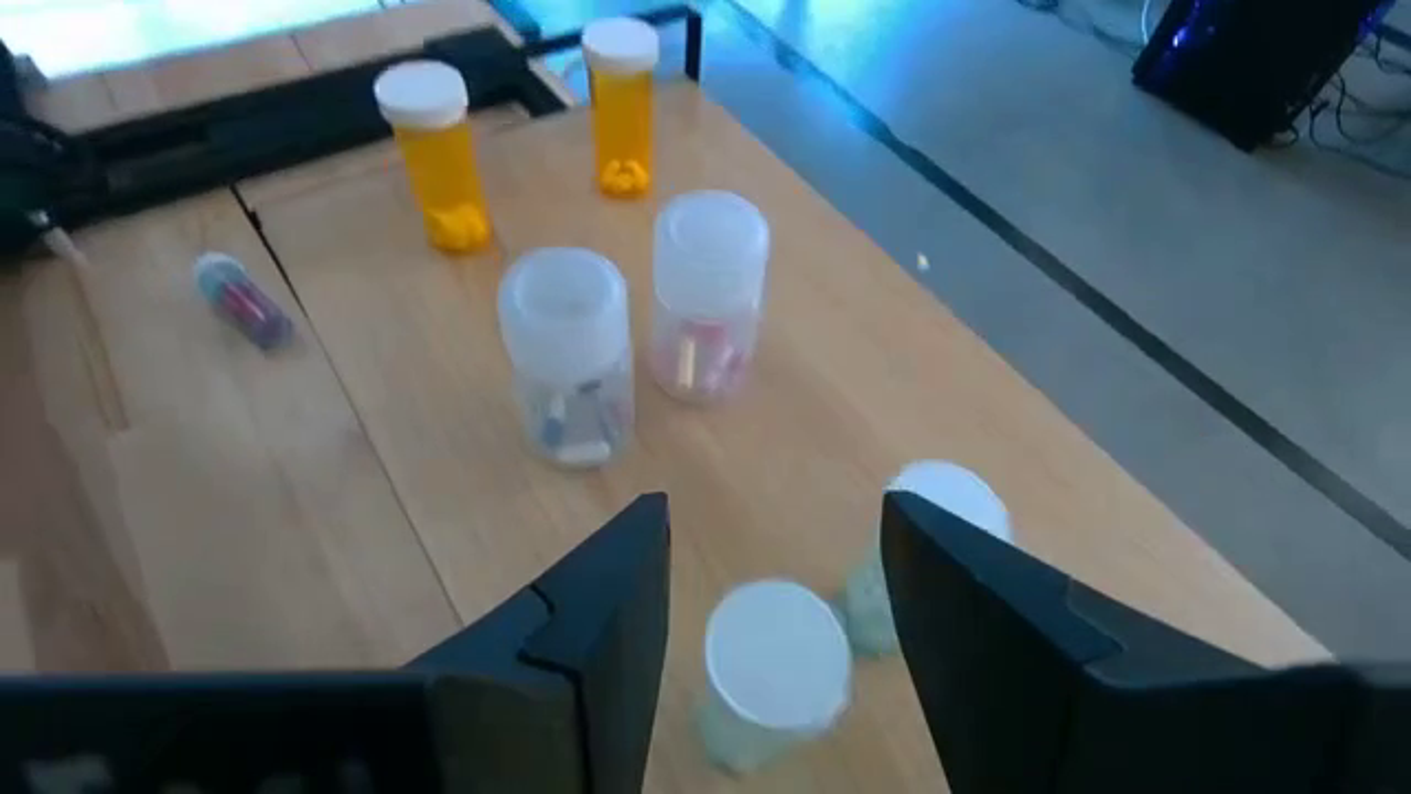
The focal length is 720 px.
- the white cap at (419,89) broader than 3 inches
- No.
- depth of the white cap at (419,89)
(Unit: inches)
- 8.6 inches.
